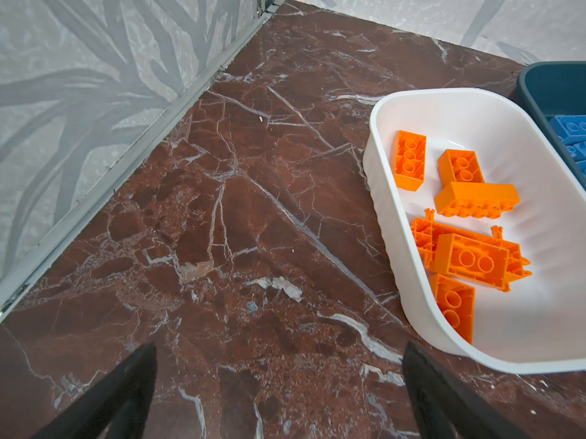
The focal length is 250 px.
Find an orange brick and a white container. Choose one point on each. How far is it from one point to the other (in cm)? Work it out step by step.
Orange brick: at (408, 154), depth ~ 28.2 cm
White container: at (556, 325), depth ~ 21.5 cm
Difference in the image plane ~ 18.2 cm
Depth difference = 28.2 - 21.5 = 6.7 cm
Total distance = sqrt(difference in the image plane**2 + depth difference**2) = sqrt(18.2**2 + 6.7**2) = 19.4 cm
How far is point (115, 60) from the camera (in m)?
0.315
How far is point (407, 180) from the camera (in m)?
0.266
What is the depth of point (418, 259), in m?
0.183
